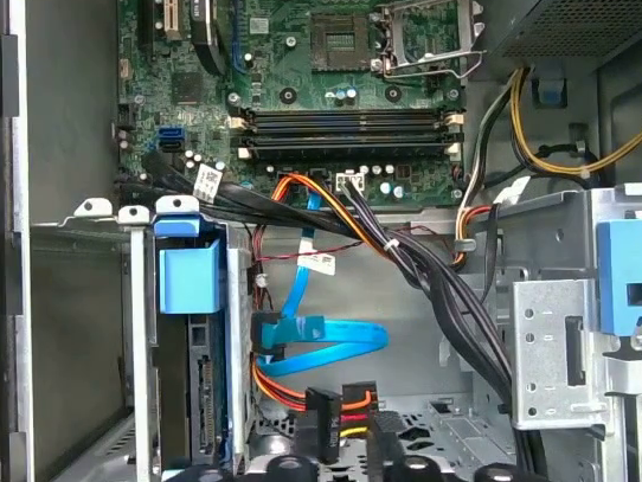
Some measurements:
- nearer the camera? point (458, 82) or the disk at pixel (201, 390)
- The disk at pixel (201, 390).
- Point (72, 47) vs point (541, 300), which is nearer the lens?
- Point (541, 300).
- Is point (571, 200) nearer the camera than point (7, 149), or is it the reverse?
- Point (7, 149).
